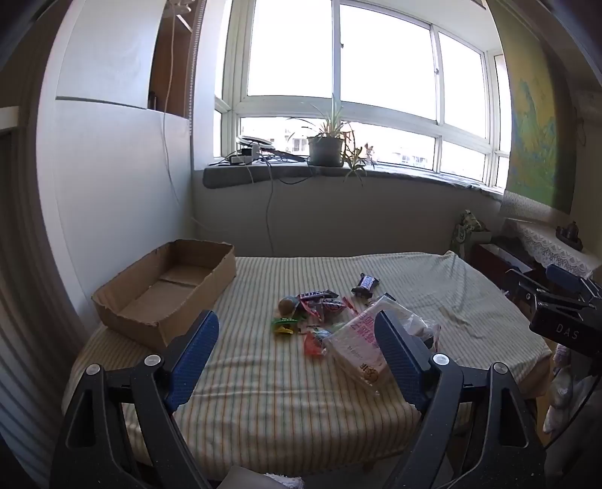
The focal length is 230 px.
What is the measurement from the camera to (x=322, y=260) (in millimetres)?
540

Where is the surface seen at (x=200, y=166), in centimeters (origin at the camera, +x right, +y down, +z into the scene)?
(-38.8, -33.5, 83.4)

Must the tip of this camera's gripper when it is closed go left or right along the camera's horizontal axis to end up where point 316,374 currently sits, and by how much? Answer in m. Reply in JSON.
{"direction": "right", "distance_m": 0.024}

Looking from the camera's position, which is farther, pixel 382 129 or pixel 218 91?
pixel 382 129

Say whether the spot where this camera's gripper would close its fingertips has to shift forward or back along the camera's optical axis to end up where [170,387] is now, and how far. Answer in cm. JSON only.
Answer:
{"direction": "back", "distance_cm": 7.1}

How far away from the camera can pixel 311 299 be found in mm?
369

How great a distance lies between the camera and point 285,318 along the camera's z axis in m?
0.34

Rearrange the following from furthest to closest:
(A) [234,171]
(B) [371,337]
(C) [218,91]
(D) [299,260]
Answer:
(C) [218,91], (A) [234,171], (D) [299,260], (B) [371,337]

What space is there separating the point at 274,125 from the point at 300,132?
0.18 meters

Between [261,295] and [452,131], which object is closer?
[261,295]

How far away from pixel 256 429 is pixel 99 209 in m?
0.43

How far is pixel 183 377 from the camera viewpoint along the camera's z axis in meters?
0.07

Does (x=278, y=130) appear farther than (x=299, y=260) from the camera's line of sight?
Yes

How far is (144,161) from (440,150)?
1969 millimetres

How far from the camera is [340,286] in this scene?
441 millimetres

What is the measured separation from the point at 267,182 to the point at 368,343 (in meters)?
0.69

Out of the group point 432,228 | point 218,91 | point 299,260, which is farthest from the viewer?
point 218,91

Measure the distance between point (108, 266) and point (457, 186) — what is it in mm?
1265

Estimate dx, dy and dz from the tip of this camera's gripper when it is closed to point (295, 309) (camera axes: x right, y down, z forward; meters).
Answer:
(-0.001, 0.059, 0.225)

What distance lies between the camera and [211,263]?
477 mm

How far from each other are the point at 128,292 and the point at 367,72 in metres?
1.86

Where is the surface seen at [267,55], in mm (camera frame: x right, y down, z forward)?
(-201, -1345, 1179)

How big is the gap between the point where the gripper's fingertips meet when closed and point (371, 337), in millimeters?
165

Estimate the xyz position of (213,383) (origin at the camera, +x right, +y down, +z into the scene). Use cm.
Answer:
(-9.9, 15.9, 22.9)

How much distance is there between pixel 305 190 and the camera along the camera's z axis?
0.82 m

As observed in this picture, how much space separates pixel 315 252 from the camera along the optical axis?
3.013 feet

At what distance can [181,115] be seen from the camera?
2.137 feet
